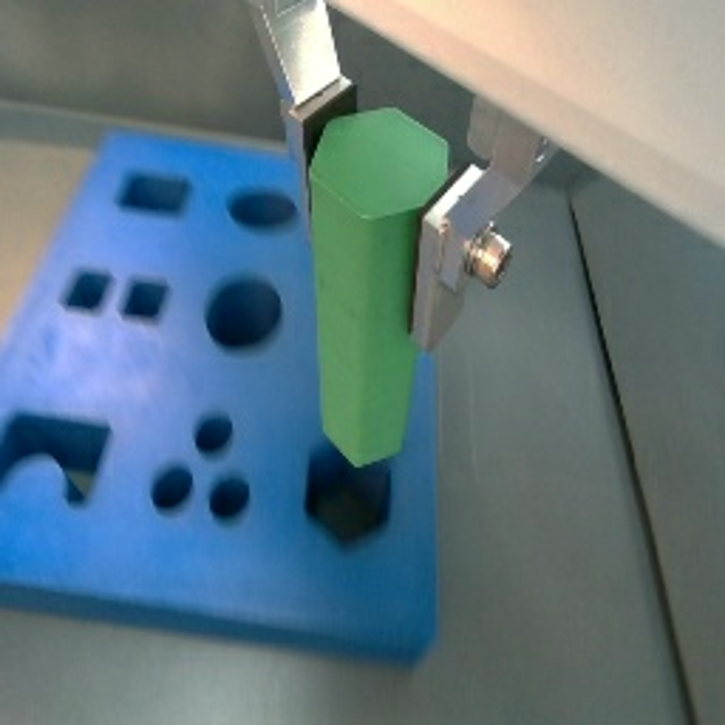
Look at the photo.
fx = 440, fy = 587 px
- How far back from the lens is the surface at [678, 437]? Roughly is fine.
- I'd say 26 centimetres.
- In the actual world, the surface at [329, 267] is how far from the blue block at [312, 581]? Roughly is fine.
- They're about 11 centimetres apart.
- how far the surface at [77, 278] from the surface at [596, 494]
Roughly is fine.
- Estimated: 32 centimetres.
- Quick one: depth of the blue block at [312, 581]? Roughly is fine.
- Estimated at 19 centimetres.
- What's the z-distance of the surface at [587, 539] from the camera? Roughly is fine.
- I'd say 26 centimetres.
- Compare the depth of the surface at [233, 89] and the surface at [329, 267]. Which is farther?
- The surface at [233, 89] is the farther one.
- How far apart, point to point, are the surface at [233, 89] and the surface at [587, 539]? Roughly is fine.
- I'd say 37 centimetres.
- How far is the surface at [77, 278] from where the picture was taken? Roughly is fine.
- About 25 centimetres from the camera.
